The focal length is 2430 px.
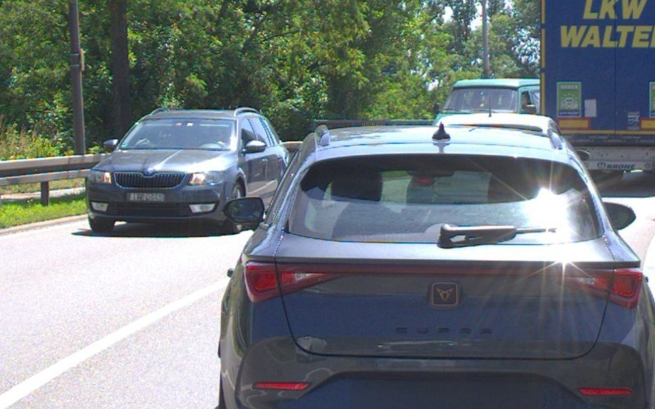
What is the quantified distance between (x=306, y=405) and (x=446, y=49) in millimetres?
59584

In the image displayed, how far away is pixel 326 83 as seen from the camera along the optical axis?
206ft

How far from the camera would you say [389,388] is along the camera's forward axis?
28.3 feet

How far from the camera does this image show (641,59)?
40.2 meters

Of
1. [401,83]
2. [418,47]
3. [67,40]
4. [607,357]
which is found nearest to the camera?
[607,357]

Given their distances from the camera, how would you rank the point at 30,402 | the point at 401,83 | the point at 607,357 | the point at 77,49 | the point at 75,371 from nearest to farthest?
the point at 607,357
the point at 30,402
the point at 75,371
the point at 77,49
the point at 401,83

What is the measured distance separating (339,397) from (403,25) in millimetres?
50423

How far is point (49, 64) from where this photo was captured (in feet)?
164

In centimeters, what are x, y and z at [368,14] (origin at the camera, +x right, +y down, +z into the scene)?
(92, -419, 5374)

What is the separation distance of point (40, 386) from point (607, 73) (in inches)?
1110

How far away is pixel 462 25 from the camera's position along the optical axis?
66.9 m

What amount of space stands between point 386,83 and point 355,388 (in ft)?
168

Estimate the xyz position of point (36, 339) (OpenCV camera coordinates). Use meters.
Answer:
(-1.87, 0.86, 15.59)

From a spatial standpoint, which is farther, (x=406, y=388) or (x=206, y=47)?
(x=206, y=47)

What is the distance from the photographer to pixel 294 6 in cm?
5426

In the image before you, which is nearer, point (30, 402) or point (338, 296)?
point (338, 296)

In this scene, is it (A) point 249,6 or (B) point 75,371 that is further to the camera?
(A) point 249,6

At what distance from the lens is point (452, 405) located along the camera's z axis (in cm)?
870

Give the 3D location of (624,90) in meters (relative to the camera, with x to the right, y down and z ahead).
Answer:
(4.94, -1.89, 40.33)

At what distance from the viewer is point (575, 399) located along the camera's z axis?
8604 millimetres

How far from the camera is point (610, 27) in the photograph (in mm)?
40286

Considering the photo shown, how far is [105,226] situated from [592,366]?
20722 millimetres

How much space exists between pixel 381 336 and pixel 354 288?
261 mm
